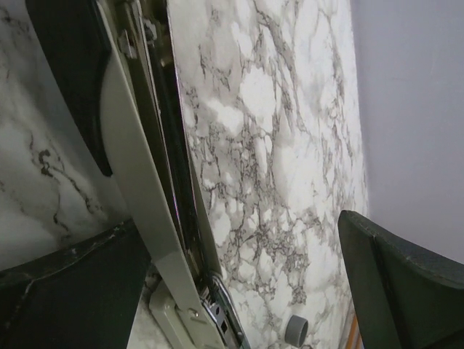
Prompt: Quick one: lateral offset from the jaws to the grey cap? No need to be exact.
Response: Right 4 cm

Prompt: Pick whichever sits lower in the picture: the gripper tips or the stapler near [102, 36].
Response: The gripper tips

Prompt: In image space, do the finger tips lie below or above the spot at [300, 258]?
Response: Above

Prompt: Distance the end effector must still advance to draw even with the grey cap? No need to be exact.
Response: 1 cm

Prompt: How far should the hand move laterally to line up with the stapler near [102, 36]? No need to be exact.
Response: Left 3 cm

